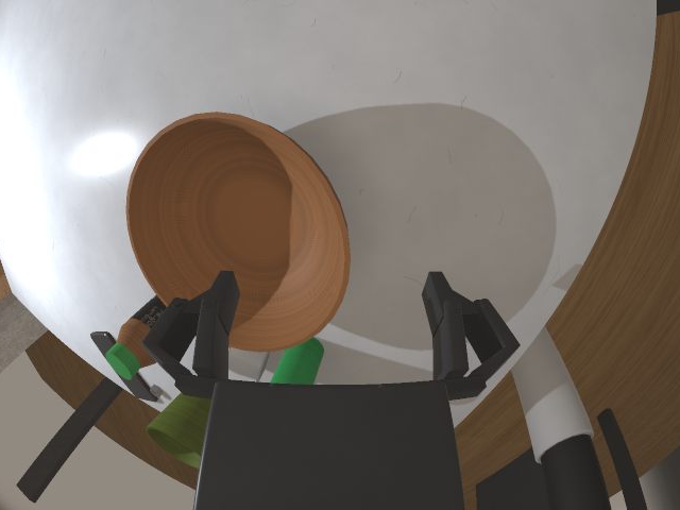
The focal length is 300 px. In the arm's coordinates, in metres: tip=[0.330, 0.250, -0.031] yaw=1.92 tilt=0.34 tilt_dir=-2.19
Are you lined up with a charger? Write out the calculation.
Charger: at (248, 363)
Where the gripper would land: (342, 255)
Gap right in the image ≈ -0.086 m
Gap up in the image ≈ -0.124 m
Image right, in the arm's axes = (cos(yaw), sin(yaw)) = (cos(1.92), sin(1.92)) = (-0.342, 0.940)
Image up, in the arm's axes = (-sin(yaw), cos(yaw)) = (-0.940, -0.342)
Move = gap right × image right + gap up × image up = -0.086 × (-0.342, 0.940) + (-0.124) × (-0.940, -0.342) = (0.146, -0.038) m
Goal = tip + move = (0.330, 0.250) + (0.146, -0.038) = (0.476, 0.212) m
Distance to move = √(0.146² + (-0.038)²) = 0.151 m
Lined up (within 0.02 m)? 0.151 ≥ 0.02, so no
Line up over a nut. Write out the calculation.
Nut: at (156, 391)
Where the gripper would land: (342, 255)
Gap right in the image ≈ -0.281 m
Gap up in the image ≈ -0.273 m
Image right, in the arm's axes = (cos(yaw), sin(yaw)) = (cos(1.92), sin(1.92)) = (-0.342, 0.940)
Image up, in the arm's axes = (-sin(yaw), cos(yaw)) = (-0.940, -0.342)
Move = gap right × image right + gap up × image up = -0.281 × (-0.342, 0.940) + (-0.273) × (-0.940, -0.342) = (0.353, -0.171) m
Goal = tip + move = (0.330, 0.250) + (0.353, -0.171) = (0.683, 0.079) m
Distance to move = √(0.353² + (-0.171)²) = 0.392 m
Lined up to begin with (within 0.02 m)? 0.392 ≥ 0.02, so no
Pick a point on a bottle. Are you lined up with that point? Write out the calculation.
Bottle: at (132, 338)
Where the gripper would land: (342, 255)
Gap right in the image ≈ -0.165 m
Gap up in the image ≈ -0.076 m
Image right, in the arm's axes = (cos(yaw), sin(yaw)) = (cos(1.92), sin(1.92)) = (-0.342, 0.940)
Image up, in the arm's axes = (-sin(yaw), cos(yaw)) = (-0.940, -0.342)
Move = gap right × image right + gap up × image up = -0.165 × (-0.342, 0.940) + (-0.076) × (-0.940, -0.342) = (0.128, -0.129) m
Goal = tip + move = (0.330, 0.250) + (0.128, -0.129) = (0.458, 0.121) m
Distance to move = √(0.128² + (-0.129)²) = 0.182 m
Lined up (within 0.02 m)? 0.182 ≥ 0.02, so no
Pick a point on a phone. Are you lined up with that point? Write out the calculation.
Phone: at (137, 381)
Where the gripper would land: (342, 255)
Gap right in the image ≈ -0.326 m
Gap up in the image ≈ -0.273 m
Image right, in the arm's axes = (cos(yaw), sin(yaw)) = (cos(1.92), sin(1.92)) = (-0.342, 0.940)
Image up, in the arm's axes = (-sin(yaw), cos(yaw)) = (-0.940, -0.342)
Move = gap right × image right + gap up × image up = -0.326 × (-0.342, 0.940) + (-0.273) × (-0.940, -0.342) = (0.368, -0.213) m
Goal = tip + move = (0.330, 0.250) + (0.368, -0.213) = (0.698, 0.037) m
Distance to move = √(0.368² + (-0.213)²) = 0.425 m
Lined up (within 0.02 m)? 0.425 ≥ 0.02, so no
